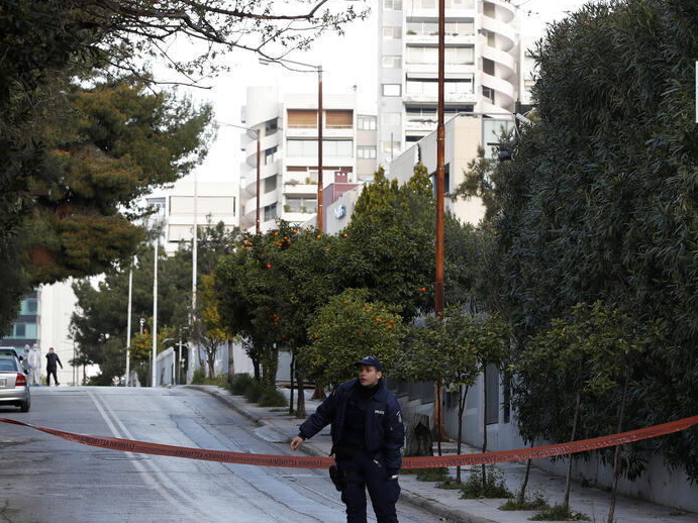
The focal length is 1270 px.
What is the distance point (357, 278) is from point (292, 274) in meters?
2.26

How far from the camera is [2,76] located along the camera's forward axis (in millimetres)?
7998

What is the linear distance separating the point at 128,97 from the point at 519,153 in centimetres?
1715

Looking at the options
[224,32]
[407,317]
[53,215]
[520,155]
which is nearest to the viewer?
[224,32]

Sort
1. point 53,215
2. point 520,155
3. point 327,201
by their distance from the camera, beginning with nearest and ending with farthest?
point 520,155 < point 53,215 < point 327,201

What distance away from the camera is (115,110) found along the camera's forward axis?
36088 mm

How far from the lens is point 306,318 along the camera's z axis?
28.9m

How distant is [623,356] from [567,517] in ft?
6.80

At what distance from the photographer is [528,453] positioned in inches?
514

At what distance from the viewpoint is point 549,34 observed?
1973cm

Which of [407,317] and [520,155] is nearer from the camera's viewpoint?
[520,155]

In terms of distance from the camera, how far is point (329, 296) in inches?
1125

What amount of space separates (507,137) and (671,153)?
7.50 m

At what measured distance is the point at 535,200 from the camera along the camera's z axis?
1955cm

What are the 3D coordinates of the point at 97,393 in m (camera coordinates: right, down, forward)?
(-8.76, 4.59, 44.54)

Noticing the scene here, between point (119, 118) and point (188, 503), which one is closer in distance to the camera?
point (188, 503)

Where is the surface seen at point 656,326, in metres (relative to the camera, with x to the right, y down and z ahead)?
(3.58, 0.76, 14.79)

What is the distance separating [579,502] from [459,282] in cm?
1241

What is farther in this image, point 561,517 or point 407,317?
point 407,317

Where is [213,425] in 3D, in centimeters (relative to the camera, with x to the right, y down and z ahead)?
(-342, 415, 3228)

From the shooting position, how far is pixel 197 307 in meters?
65.4

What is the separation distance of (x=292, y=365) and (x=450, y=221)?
5.85 metres

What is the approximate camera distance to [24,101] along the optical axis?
472 inches
